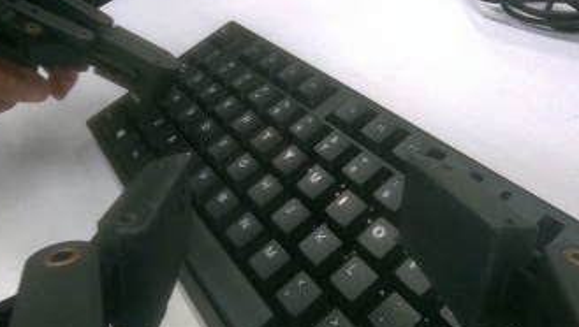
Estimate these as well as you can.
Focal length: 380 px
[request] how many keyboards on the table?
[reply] There is one keyboard.
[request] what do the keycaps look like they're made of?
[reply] They look like plastic.
[request] In this picture, how far from the camera is the black keyboard located at <277, 145>, in centimetres? Answer in a sentence.
[reply] The camera is separated from the black keyboard located at <277, 145> by 19.3 cm.
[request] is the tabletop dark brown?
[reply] No, it's white.
